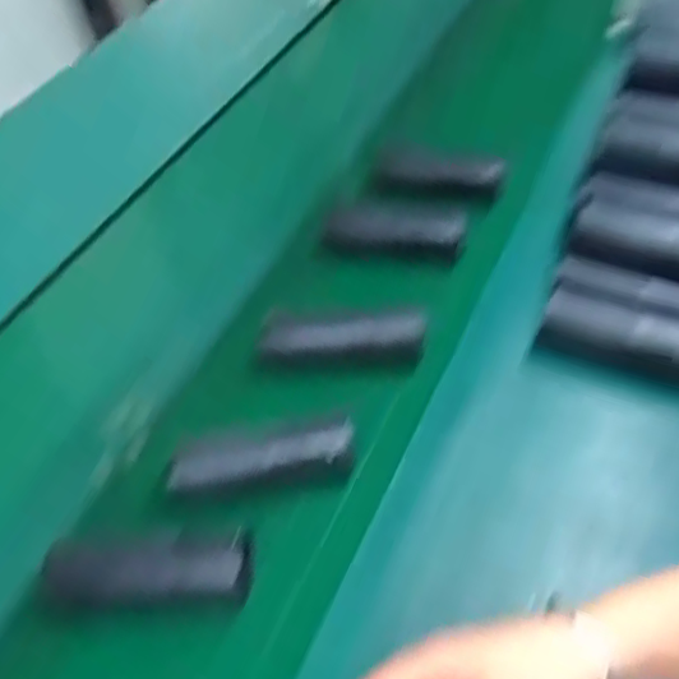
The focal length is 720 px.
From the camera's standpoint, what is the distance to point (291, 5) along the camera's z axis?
5.119ft

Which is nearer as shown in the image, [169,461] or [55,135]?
[169,461]

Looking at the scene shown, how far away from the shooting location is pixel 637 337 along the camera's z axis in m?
0.692

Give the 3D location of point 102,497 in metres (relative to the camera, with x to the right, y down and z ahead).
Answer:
(-0.223, 0.148, 0.674)

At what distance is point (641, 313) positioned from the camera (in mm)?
692

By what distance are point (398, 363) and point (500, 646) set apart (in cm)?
37.5

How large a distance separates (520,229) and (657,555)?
1.374 ft

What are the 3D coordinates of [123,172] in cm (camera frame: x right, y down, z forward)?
(-56.2, -43.2, 185.8)

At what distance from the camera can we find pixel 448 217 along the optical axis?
0.898 meters

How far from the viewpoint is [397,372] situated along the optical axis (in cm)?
70.6

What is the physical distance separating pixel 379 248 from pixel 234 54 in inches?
38.71

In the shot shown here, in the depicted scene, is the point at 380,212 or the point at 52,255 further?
the point at 52,255

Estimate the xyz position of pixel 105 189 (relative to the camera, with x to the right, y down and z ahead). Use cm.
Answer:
(-61.1, -39.1, 186.6)

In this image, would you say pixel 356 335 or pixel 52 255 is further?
pixel 52 255

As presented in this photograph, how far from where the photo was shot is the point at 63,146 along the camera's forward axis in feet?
5.905

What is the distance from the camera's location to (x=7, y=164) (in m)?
1.785

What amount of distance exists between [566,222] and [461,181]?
176 mm

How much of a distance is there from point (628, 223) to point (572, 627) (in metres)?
0.489

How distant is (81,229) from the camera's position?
1.881 metres

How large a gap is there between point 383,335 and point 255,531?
224 mm

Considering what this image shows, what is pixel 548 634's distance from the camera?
350 mm

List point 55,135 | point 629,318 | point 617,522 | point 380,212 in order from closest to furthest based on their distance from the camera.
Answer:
point 617,522 → point 629,318 → point 380,212 → point 55,135

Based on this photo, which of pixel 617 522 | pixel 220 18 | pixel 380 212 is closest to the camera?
pixel 617 522
